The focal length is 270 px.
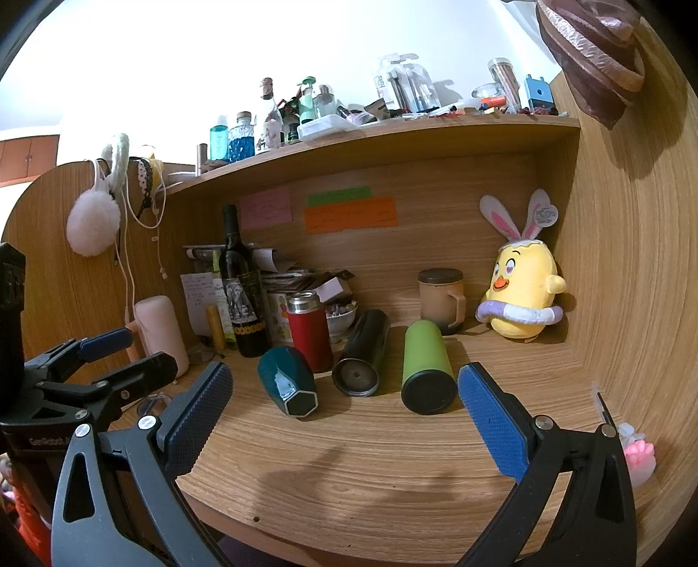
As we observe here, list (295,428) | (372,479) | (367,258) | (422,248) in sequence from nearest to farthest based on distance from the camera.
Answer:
(372,479), (295,428), (422,248), (367,258)

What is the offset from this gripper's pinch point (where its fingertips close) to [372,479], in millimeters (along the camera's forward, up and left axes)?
(83, -146, -27)

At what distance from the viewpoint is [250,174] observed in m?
0.43

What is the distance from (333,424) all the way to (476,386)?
0.26 m

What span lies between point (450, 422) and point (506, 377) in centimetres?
12.7

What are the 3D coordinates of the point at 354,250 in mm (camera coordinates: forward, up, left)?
(591, 87, -23)

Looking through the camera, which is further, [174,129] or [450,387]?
[174,129]

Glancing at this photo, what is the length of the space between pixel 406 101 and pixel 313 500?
0.63m

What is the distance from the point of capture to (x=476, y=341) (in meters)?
0.45

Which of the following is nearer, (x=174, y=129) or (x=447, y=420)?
(x=447, y=420)

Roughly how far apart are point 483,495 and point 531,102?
520 mm

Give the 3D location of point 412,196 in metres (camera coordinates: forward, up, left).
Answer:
(0.522, 0.194, -0.141)

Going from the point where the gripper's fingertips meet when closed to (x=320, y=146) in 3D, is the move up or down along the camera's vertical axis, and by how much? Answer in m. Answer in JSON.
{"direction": "up", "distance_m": 0.235}

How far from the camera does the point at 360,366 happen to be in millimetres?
348

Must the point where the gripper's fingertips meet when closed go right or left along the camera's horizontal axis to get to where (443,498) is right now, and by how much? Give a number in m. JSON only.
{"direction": "right", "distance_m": 0.087}

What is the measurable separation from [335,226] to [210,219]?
0.34m

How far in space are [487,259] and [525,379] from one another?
0.28m

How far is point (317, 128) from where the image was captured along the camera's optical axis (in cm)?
31.0

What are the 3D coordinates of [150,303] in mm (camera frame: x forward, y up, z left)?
(389, -25, 342)

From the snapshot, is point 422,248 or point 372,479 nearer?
point 372,479

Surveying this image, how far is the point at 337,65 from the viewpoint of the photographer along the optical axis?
0.48 meters

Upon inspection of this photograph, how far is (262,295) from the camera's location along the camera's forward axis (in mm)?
525

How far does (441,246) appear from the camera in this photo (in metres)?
0.53

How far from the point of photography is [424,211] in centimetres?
52.4

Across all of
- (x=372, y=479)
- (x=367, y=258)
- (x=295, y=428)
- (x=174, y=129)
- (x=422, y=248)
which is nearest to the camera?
(x=372, y=479)

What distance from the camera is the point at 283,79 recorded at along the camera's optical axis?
52.8 centimetres

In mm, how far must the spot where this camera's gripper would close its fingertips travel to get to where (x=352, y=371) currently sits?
236
